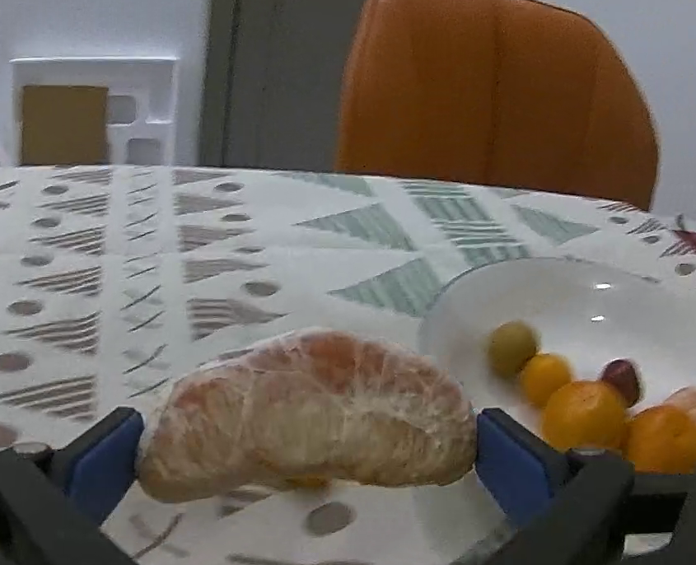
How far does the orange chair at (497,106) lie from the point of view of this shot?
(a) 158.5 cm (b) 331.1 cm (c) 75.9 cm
(c) 75.9 cm
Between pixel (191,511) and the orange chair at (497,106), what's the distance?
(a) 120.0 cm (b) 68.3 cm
(b) 68.3 cm
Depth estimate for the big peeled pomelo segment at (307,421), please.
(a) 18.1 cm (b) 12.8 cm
(b) 12.8 cm
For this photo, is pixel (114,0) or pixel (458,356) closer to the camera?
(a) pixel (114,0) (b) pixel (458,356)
(b) pixel (458,356)
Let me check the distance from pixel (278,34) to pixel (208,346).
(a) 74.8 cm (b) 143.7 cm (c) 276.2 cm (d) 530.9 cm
(b) 143.7 cm
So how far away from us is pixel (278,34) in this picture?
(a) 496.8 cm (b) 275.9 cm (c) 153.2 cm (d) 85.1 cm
(c) 153.2 cm
